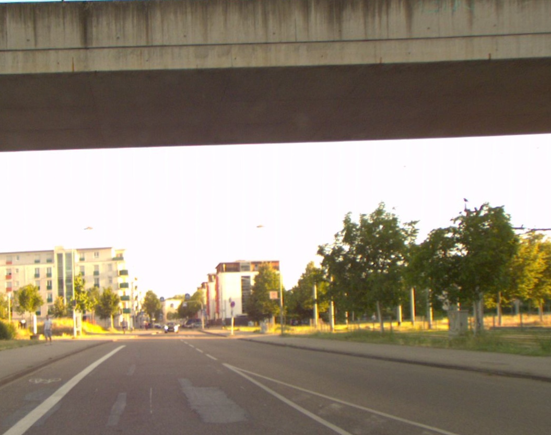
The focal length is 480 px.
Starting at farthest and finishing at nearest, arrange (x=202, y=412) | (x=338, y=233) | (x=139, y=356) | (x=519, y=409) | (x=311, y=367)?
(x=338, y=233) > (x=139, y=356) > (x=311, y=367) > (x=519, y=409) > (x=202, y=412)

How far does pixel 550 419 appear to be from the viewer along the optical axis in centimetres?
812

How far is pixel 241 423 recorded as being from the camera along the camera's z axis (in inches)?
274

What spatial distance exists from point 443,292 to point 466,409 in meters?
15.4

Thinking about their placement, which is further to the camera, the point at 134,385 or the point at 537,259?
the point at 537,259

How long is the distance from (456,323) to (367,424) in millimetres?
22342

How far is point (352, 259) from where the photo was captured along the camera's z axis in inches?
1169

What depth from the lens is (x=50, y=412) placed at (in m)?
7.23

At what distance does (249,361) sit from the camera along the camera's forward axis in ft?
55.9

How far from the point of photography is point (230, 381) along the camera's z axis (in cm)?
1151

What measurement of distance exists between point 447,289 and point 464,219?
575 cm

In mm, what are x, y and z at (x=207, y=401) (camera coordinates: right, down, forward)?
(-1270, 3509, 8722)

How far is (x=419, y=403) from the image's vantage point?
921cm

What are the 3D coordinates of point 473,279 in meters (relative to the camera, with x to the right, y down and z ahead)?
(7.68, 2.71, 21.86)

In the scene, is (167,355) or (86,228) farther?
(86,228)

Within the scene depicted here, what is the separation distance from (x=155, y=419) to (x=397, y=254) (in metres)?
22.7

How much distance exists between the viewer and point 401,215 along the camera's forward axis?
3171cm

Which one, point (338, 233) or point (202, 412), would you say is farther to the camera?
point (338, 233)

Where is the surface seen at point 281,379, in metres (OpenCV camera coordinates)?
(0.15, 4.12, 12.11)

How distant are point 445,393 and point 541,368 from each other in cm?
506

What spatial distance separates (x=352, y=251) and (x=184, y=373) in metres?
18.2

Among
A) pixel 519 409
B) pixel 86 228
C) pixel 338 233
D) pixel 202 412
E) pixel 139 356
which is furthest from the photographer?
pixel 86 228

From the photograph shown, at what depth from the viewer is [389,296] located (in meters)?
28.0
